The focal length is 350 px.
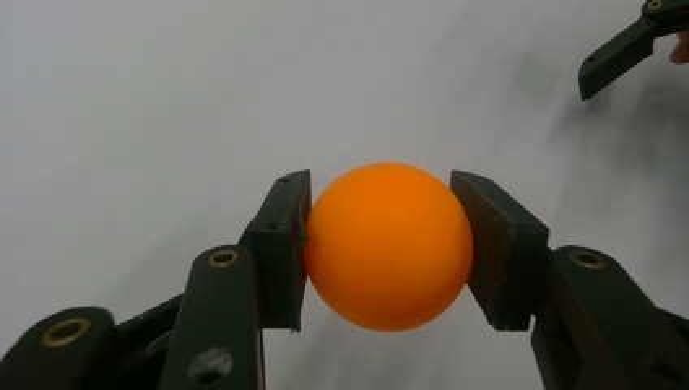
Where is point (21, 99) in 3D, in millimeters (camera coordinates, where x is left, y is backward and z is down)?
(158, -172, -47)

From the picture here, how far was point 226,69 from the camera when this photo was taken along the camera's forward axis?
19.8cm

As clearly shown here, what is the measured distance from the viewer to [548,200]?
18.5 cm

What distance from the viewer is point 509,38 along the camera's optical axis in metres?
0.243

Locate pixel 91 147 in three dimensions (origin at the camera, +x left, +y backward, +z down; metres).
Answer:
(0.119, -0.166, -0.022)

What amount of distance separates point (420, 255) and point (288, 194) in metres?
0.037

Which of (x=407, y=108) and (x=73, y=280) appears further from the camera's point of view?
(x=407, y=108)

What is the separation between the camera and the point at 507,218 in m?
0.077

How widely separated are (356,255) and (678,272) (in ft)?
0.628

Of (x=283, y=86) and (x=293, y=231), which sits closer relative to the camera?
(x=293, y=231)

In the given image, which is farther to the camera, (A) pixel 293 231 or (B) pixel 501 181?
(B) pixel 501 181

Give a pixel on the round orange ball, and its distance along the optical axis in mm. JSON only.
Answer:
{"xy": [389, 246], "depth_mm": 80}

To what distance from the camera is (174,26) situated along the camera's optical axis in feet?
0.680

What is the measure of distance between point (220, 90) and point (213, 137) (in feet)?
0.103

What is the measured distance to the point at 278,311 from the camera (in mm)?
81

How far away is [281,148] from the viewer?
17.8cm

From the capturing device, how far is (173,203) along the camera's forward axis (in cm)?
15.8

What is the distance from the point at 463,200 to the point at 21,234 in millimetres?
173
